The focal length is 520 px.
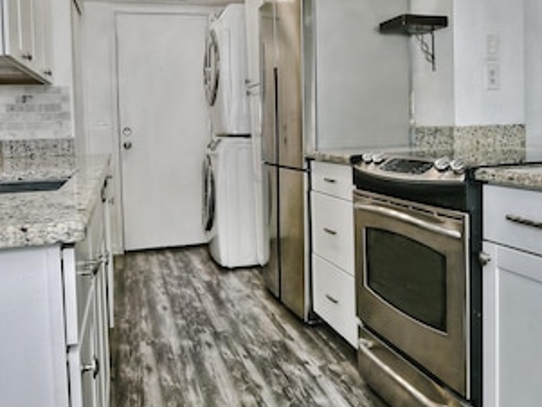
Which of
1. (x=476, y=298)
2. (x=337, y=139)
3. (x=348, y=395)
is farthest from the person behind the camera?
(x=337, y=139)

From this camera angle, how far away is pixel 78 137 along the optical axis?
3830 mm

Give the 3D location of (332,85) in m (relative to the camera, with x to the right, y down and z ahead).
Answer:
(0.33, -0.63, 2.69)

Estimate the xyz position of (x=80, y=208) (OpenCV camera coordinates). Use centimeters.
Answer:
(-37, 0, 103)

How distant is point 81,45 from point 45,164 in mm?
2183

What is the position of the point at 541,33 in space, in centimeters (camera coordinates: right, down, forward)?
(132, -83, 242)

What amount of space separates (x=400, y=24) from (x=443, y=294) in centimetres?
143

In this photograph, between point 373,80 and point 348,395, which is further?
point 373,80

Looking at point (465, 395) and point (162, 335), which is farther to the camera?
point (162, 335)

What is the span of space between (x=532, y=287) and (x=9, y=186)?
6.06 ft

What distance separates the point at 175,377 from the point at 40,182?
99cm

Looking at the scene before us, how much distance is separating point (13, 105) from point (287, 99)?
1757 mm

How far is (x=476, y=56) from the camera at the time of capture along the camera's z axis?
94.7 inches

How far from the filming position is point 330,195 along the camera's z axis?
248 cm

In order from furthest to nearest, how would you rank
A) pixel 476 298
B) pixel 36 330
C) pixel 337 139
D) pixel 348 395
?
pixel 337 139 → pixel 348 395 → pixel 476 298 → pixel 36 330

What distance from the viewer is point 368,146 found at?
274cm

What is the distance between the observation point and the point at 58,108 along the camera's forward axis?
10.9 feet

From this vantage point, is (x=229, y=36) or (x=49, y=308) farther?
(x=229, y=36)

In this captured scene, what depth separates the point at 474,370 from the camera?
1.55m

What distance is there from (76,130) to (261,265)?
165cm

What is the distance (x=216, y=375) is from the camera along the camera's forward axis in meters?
2.34

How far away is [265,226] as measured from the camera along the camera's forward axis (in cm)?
339

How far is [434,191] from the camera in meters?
1.59
